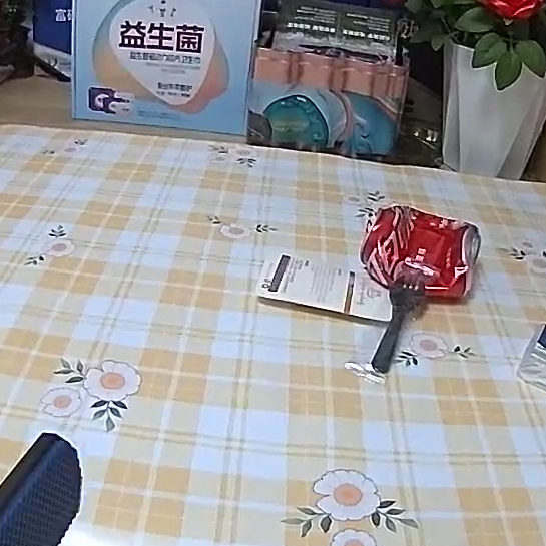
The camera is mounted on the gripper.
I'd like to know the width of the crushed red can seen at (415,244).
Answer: 9.7 centimetres
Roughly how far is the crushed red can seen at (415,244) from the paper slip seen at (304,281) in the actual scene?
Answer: 11.3 centimetres
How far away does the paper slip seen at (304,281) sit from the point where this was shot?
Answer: 51.3 centimetres
